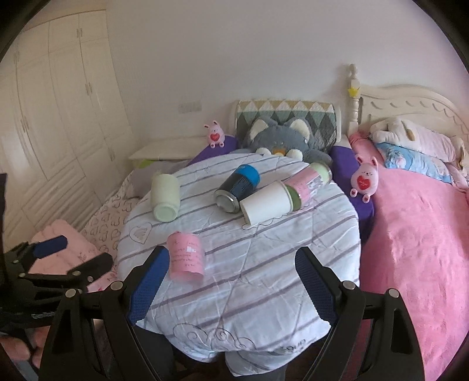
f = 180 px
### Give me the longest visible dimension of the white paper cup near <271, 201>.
9.3 centimetres

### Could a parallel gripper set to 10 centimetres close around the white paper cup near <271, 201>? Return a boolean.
true

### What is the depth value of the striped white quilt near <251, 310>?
22.4 centimetres

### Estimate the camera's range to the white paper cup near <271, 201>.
33.1 centimetres

